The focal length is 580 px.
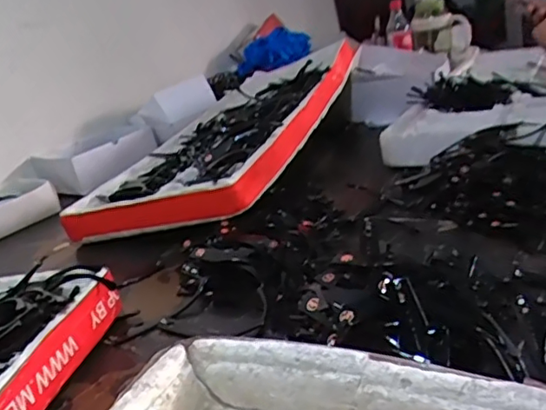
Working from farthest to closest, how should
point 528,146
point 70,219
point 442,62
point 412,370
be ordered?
point 442,62
point 70,219
point 528,146
point 412,370

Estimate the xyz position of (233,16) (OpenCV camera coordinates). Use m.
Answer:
(-0.107, -0.516, 1.585)

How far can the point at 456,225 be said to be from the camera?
0.745 metres

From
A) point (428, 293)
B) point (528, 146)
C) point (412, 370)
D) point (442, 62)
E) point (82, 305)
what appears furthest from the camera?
point (442, 62)

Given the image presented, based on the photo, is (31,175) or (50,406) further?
(31,175)

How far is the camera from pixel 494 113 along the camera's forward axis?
0.993m

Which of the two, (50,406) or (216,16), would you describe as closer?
(50,406)

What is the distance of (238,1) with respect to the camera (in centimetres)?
158.9

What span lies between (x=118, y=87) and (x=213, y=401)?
0.971 meters

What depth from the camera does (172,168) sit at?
3.287ft

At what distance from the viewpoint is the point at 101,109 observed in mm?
1311

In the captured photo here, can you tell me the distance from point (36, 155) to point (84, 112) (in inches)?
5.53

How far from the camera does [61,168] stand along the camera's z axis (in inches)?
46.96

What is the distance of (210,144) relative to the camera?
105.9 cm

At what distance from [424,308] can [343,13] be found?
1.713 meters

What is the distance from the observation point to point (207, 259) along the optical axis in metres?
0.739

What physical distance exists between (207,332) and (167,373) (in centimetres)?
16.3

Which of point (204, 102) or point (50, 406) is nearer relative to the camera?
point (50, 406)

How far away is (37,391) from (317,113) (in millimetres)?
684

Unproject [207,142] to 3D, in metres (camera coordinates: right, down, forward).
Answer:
(-0.119, -0.115, 1.064)

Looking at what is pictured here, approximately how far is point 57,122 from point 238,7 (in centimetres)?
62.0

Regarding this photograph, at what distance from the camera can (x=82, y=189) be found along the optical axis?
1.202 metres

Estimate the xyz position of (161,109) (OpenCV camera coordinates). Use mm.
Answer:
(-246, -208, 1272)
